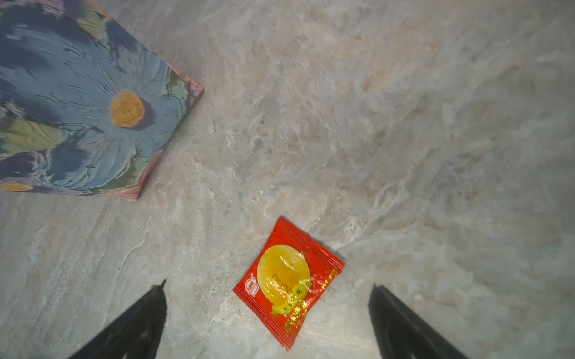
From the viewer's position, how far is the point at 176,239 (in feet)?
0.940

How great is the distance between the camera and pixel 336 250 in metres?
0.240

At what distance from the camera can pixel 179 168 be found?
0.303 m

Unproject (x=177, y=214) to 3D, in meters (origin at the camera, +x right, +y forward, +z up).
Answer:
(-0.160, 0.292, -0.048)

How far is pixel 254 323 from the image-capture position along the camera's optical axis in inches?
9.72

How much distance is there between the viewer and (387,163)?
24.2 centimetres

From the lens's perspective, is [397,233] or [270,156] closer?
[397,233]

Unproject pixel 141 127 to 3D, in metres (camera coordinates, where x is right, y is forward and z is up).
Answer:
(-0.171, 0.231, 0.057)

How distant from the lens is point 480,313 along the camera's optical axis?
20.6 centimetres

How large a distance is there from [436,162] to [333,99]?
0.418ft

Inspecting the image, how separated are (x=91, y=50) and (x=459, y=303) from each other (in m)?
0.391

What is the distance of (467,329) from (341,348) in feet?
0.375

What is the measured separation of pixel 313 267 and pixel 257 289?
7.0cm

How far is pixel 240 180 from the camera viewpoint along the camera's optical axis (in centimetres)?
27.7

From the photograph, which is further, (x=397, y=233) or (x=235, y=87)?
(x=235, y=87)

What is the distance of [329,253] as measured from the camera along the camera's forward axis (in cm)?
23.5

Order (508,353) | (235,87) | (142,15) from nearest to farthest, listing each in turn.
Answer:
(508,353) < (235,87) < (142,15)

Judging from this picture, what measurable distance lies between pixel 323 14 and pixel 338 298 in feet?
1.087

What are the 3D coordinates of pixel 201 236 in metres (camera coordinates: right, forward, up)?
(-0.119, 0.278, -0.073)

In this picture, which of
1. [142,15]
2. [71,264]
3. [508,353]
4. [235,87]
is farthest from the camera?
[142,15]

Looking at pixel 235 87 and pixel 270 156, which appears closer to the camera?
pixel 270 156

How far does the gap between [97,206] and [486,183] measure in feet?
1.736

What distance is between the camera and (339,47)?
0.272 m
